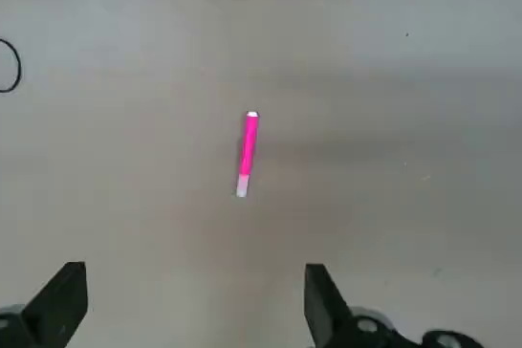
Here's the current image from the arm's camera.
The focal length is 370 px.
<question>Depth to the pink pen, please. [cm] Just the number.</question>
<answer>56.5</answer>
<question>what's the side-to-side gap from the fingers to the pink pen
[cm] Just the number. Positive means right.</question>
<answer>+4.7</answer>
